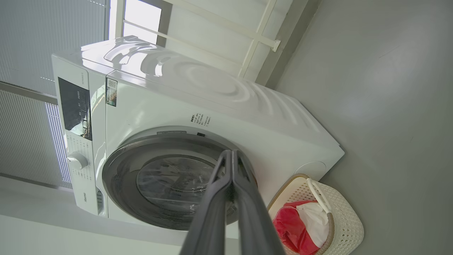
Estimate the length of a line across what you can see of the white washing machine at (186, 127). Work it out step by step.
Physical size: about 82.6 cm
Edge pixels: (67, 153), (300, 103)
Size in pixels = sqrt((300 - 67)^2 + (153 - 103)^2) = 238 px
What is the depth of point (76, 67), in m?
0.374
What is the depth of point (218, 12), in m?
1.039
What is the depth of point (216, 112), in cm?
42.1
